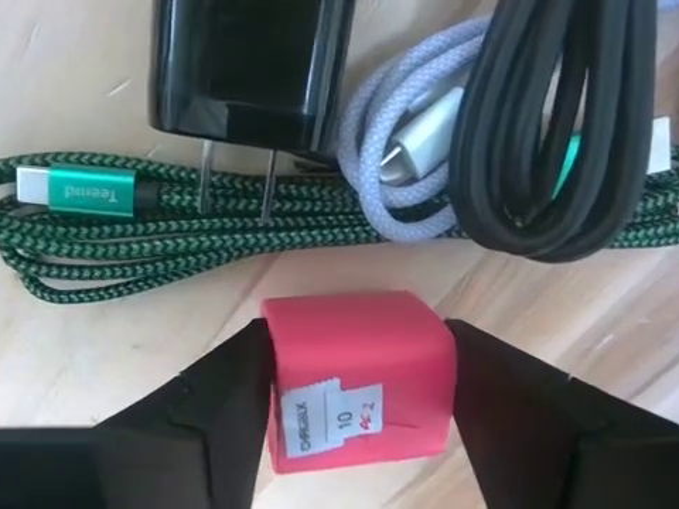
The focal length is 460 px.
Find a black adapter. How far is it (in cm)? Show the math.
Location: (249, 54)
Edges: (151, 50), (340, 80)
Span in the image = √((340 − 151)² + (80 − 50)²) = 191 px
Real span ≈ 3.1 cm
Distance from the camera = focal length × real span ÷ span in the image = 460 × 3.1 ÷ 191 = 7.5 cm
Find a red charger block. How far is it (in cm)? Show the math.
Location: (362, 344)
Edges: (356, 295), (365, 463)
Span in the image = √((365 − 356)² + (463 − 295)²) = 168 px
Real span ≈ 3.7 cm
Distance from the camera = focal length × real span ÷ span in the image = 460 × 3.7 ÷ 168 = 10.1 cm
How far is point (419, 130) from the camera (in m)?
0.086
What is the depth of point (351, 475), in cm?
14.9
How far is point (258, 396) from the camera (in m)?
0.086
